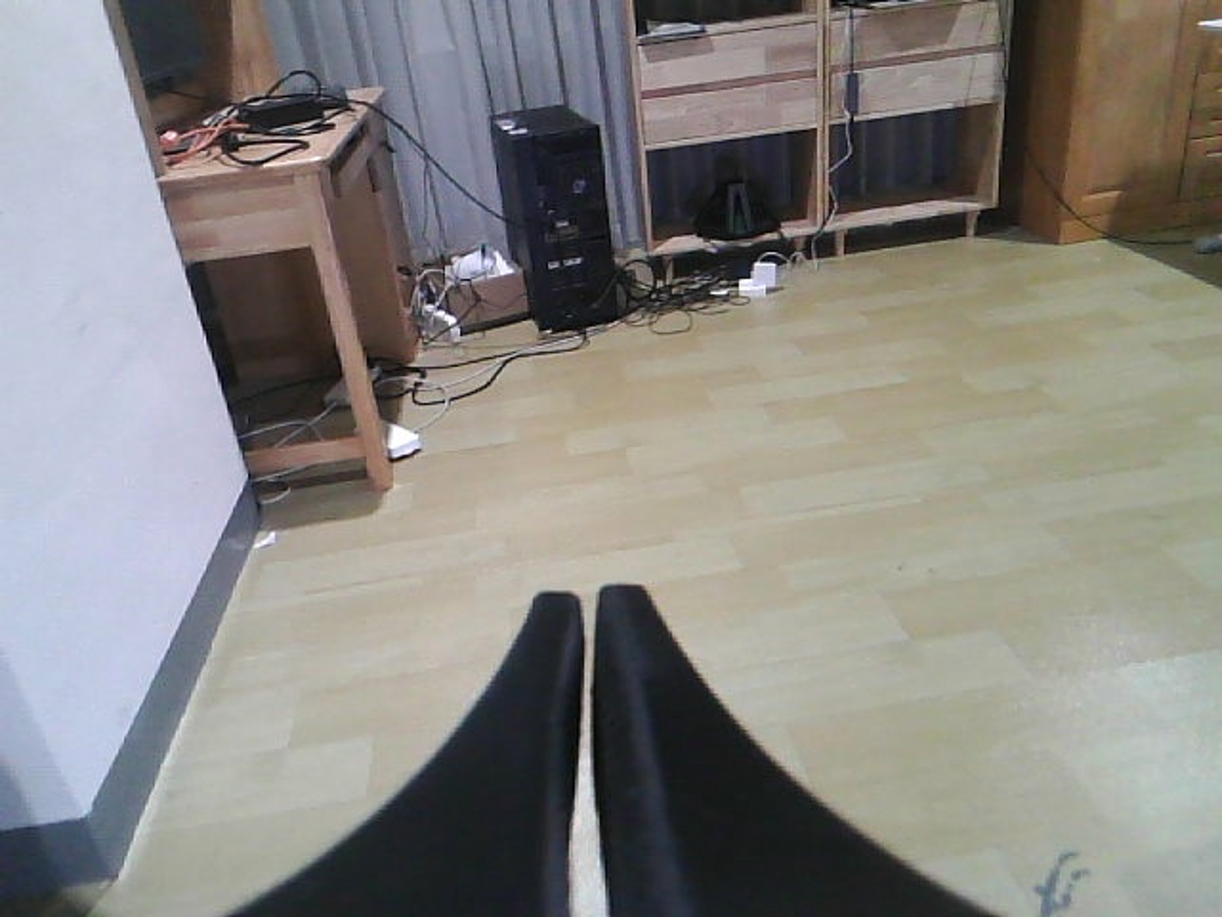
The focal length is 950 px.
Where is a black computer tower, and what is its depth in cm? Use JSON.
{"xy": [545, 148], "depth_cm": 264.7}
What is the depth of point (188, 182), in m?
1.792
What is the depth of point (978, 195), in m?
3.262
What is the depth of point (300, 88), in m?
3.022
